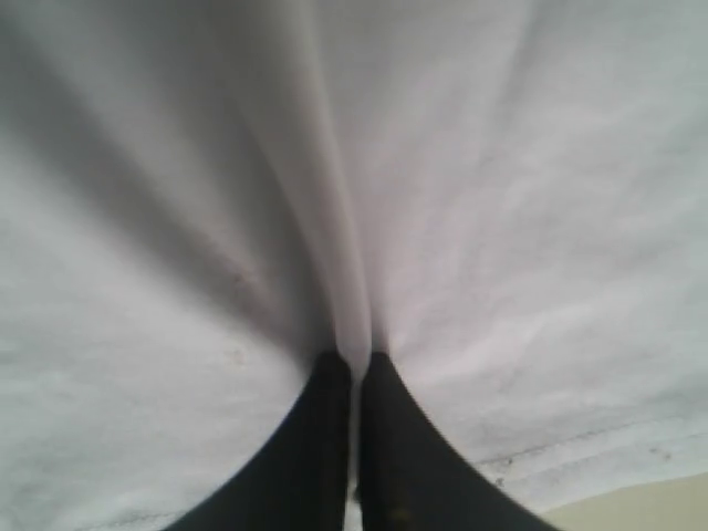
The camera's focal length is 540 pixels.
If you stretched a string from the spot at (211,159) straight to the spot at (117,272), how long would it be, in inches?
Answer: 1.2 inches
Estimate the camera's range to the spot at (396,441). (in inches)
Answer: 3.2 inches
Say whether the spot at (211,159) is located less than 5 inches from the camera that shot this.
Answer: Yes
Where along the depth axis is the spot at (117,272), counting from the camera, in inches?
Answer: 4.1 inches
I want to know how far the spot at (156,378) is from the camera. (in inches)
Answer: 4.6 inches
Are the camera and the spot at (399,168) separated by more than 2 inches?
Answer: Yes
